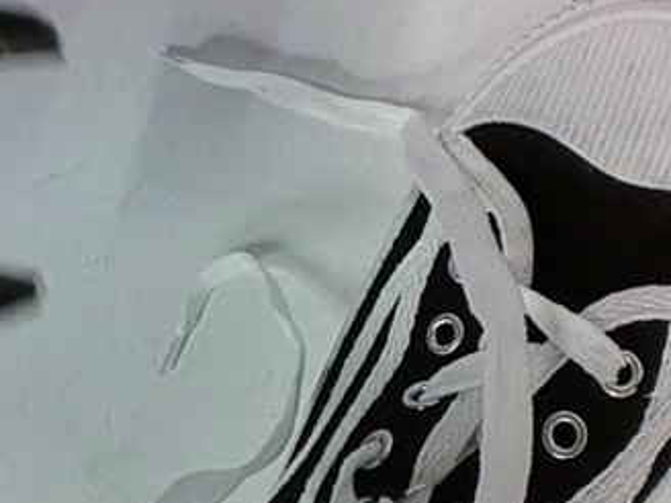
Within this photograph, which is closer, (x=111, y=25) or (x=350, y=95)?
(x=350, y=95)

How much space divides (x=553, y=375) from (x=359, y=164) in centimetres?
10.5

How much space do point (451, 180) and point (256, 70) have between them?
0.374ft

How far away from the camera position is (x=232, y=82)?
24.7cm

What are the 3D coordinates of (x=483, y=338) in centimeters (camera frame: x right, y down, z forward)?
(3.0, 1.7, 13.8)

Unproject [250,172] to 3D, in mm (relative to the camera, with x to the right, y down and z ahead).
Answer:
(-29, -27, 239)

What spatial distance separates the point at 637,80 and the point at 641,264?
3.7cm

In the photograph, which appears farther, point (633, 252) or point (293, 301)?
point (293, 301)

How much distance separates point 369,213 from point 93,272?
13.0 cm

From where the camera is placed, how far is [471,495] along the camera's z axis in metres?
0.125

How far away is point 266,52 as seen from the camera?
24.0 cm

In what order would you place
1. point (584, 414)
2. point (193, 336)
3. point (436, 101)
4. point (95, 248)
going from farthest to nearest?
point (95, 248) → point (193, 336) → point (436, 101) → point (584, 414)

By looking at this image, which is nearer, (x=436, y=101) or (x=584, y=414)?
(x=584, y=414)

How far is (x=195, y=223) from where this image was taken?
24.9 cm

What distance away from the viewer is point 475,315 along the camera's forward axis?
0.141 m

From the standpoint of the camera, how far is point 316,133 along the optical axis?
0.741 ft

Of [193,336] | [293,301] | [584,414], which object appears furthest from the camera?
[193,336]

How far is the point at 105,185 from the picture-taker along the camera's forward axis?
11.01 inches

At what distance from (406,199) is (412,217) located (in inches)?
1.72

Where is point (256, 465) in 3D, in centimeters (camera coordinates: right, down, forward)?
(-2.5, 7.0, 22.3)

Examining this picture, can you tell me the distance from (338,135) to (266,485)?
0.113 meters

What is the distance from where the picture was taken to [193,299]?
0.246 meters

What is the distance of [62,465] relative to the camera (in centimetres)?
27.9
